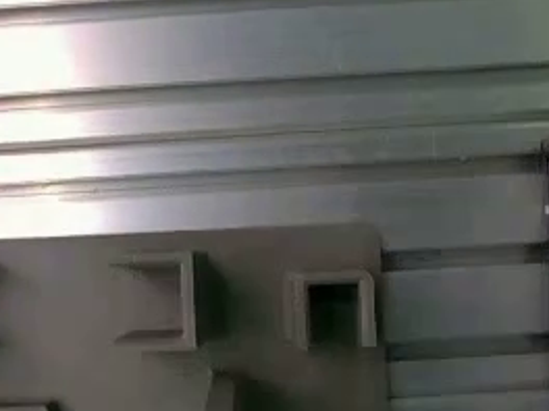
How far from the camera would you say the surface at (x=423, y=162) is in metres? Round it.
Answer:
around 0.37 m
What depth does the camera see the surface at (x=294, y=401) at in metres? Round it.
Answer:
around 0.35 m
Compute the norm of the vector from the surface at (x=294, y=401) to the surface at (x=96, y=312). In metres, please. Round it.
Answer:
around 0.09 m
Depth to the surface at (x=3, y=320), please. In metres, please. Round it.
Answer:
around 0.35 m
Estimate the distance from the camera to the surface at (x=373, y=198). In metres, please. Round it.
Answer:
around 0.37 m
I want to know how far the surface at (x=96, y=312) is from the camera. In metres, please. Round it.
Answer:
around 0.35 m
